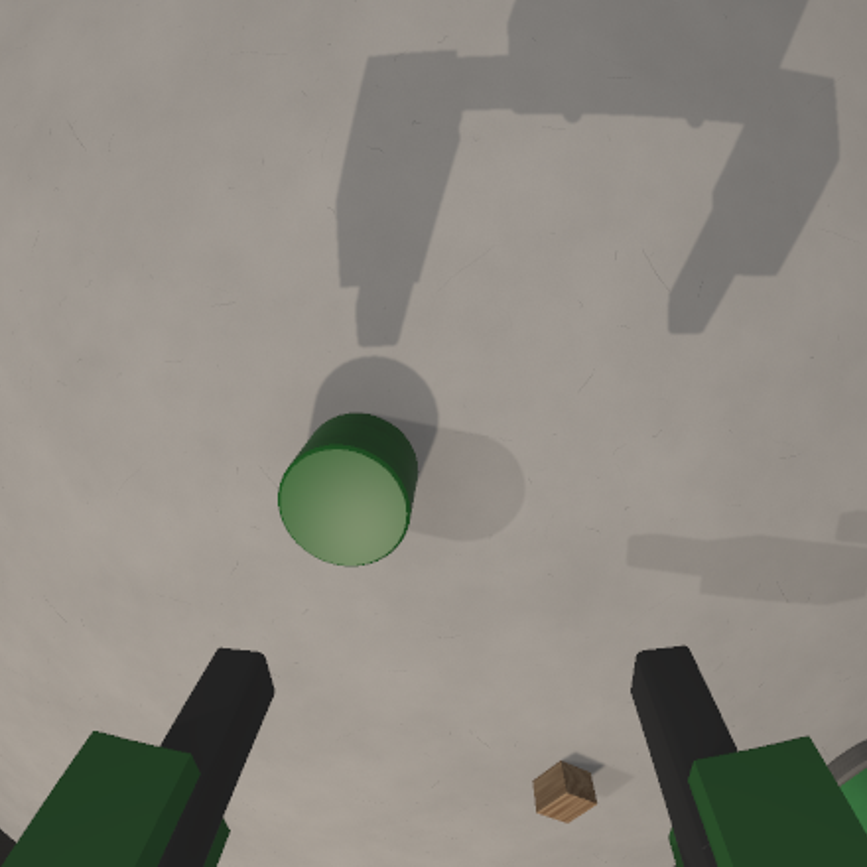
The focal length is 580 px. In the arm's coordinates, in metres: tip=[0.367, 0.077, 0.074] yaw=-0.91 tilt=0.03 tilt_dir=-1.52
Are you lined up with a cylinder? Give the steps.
Cylinder: at (349, 491)
Where the gripper would land: (454, 487)
Gap right in the image ≈ -0.034 m
Gap up in the image ≈ 0.016 m
Image right, in the arm's axes = (cos(yaw), sin(yaw)) = (cos(-0.91), sin(-0.91)) = (0.614, -0.790)
Image up, in the arm's axes = (-sin(yaw), cos(yaw)) = (0.790, 0.614)
Move = gap right · image right + gap up · image up = -0.034 · (0.614, -0.790) + 0.016 · (0.790, 0.614) = (-0.008, 0.037) m
Goal = tip + move = (0.367, 0.077) + (-0.008, 0.037) = (0.359, 0.114) m
Distance to move = √((-0.008)² + 0.037²) = 0.038 m
Lined up (within 0.02 m)? 0.038 ≥ 0.02, so no
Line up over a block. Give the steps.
Block: at (564, 793)
Where the gripper would land: (454, 487)
Gap right in the image ≈ 0.050 m
Gap up in the image ≈ -0.180 m
Image right, in the arm's axes = (cos(yaw), sin(yaw)) = (cos(-0.91), sin(-0.91)) = (0.614, -0.790)
Image up, in the arm's axes = (-sin(yaw), cos(yaw)) = (0.790, 0.614)
Move = gap right · image right + gap up · image up = 0.050 · (0.614, -0.790) + (-0.180) · (0.790, 0.614) = (-0.111, -0.150) m
Goal = tip + move = (0.367, 0.077) + (-0.111, -0.150) = (0.256, -0.073) m
Distance to move = √((-0.111)² + (-0.150)²) = 0.187 m
Lined up before the move (within 0.02 m)? 0.187 ≥ 0.02, so no
